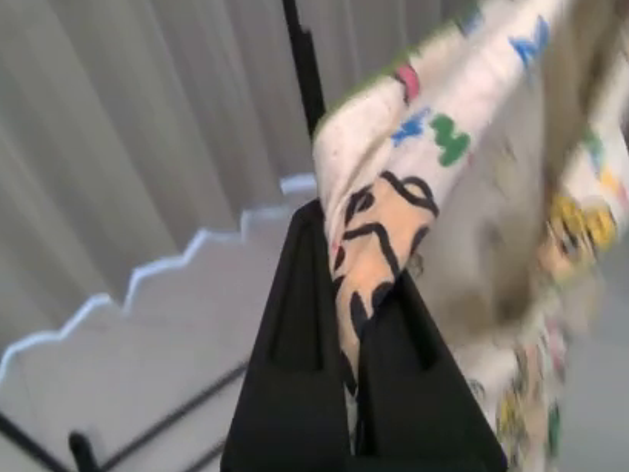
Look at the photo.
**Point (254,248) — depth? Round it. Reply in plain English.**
The estimated depth of point (254,248) from the camera is 1.6 metres.

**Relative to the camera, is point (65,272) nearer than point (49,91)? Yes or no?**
no

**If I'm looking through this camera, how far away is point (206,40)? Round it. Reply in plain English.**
The range from the camera to point (206,40) is 1.3 metres.

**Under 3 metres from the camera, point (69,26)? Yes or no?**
yes

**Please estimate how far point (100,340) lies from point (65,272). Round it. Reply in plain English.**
The Euclidean distance from point (100,340) to point (65,272) measures 0.2 metres.

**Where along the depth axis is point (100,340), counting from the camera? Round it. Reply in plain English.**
In this image, the depth of point (100,340) is roughly 1.4 metres.

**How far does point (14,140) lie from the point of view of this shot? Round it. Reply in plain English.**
The estimated depth of point (14,140) from the camera is 1.1 metres.

